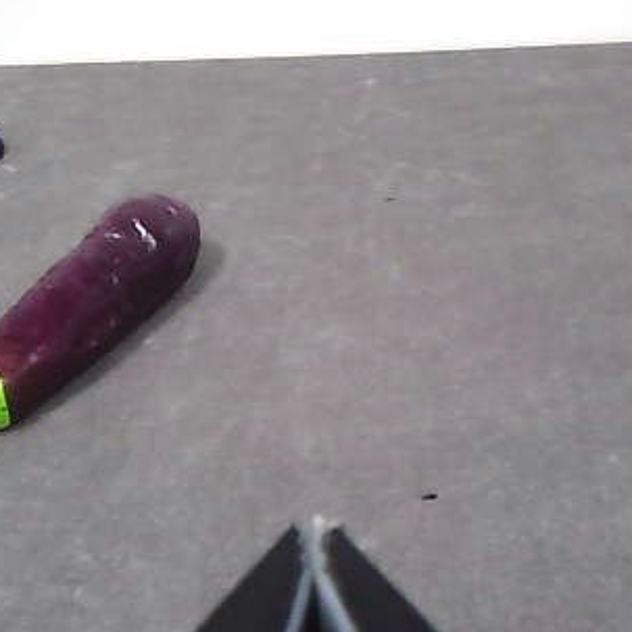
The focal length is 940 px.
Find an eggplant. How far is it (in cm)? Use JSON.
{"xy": [140, 253], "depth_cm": 39.1}
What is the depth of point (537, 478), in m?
0.32
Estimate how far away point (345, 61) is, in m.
0.74
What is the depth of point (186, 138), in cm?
60.0
